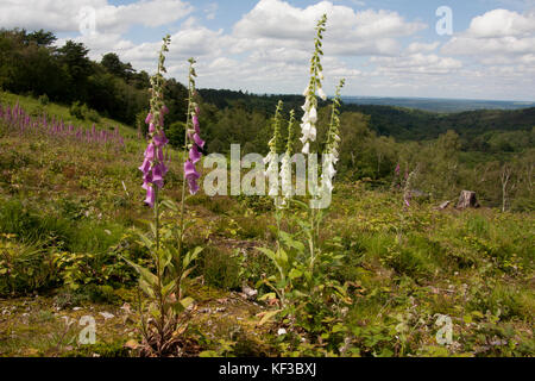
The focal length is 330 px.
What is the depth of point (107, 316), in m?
3.369
